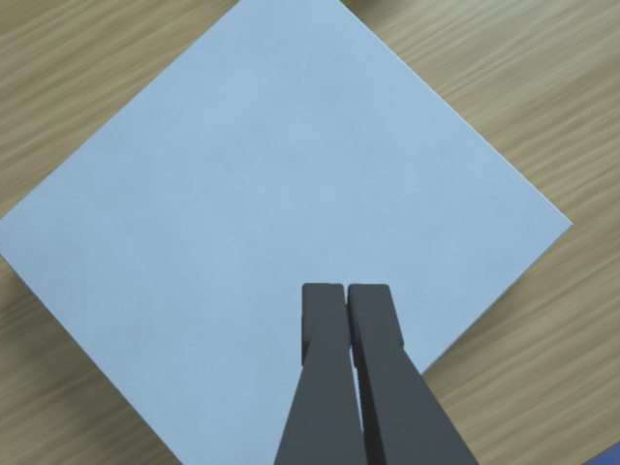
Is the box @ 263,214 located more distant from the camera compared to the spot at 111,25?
No.
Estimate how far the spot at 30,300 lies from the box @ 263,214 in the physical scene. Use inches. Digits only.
4.9
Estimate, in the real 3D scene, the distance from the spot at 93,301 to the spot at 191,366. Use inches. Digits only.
1.9
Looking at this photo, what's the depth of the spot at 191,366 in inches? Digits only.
7.8
